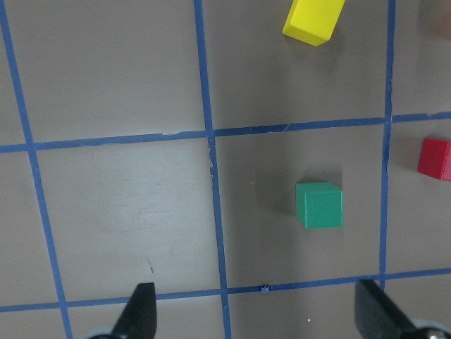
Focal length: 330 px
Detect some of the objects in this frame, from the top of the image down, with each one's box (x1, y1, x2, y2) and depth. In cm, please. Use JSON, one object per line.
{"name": "yellow block", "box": [283, 0, 345, 46], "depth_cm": 36.6}
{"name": "red cube", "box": [418, 138, 451, 181], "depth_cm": 42.3}
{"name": "green cube", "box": [296, 182, 342, 229], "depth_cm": 41.2}

